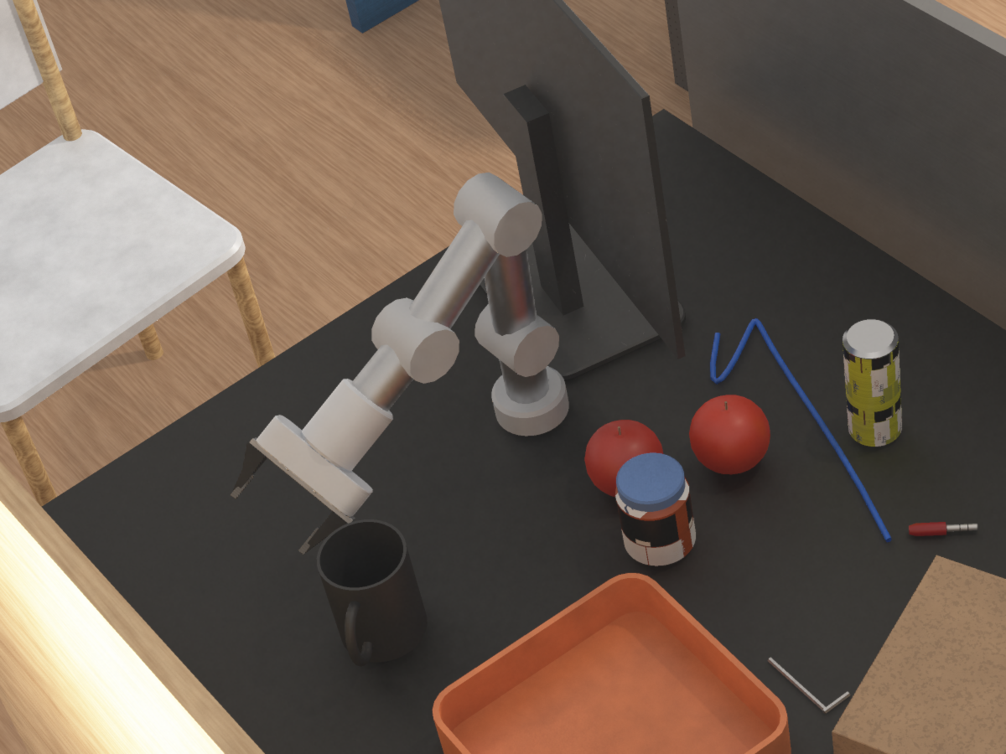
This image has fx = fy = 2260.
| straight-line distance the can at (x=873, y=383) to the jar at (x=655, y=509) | 0.25 meters |
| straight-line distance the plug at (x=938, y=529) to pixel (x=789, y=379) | 0.26 meters |
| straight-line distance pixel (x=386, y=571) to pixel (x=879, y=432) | 0.50 meters |
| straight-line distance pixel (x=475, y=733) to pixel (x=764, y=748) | 0.28 meters |
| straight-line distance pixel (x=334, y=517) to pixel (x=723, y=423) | 0.39 meters |
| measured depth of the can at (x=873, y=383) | 2.18 meters |
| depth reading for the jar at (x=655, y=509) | 2.12 meters |
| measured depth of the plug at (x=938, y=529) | 2.15 meters |
